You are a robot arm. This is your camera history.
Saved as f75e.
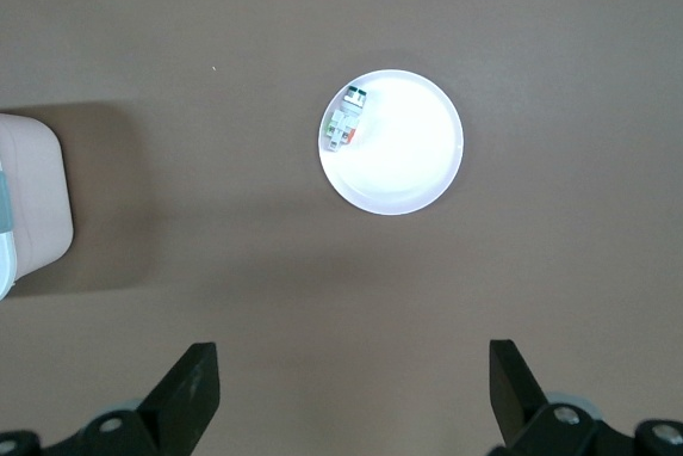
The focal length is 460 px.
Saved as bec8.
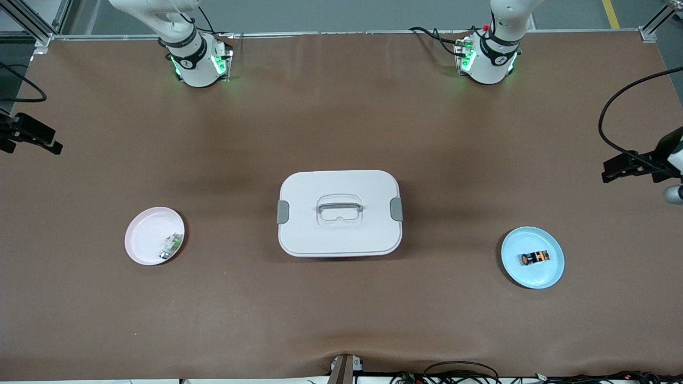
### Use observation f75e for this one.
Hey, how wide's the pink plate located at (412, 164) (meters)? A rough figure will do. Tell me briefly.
0.19 m wide.

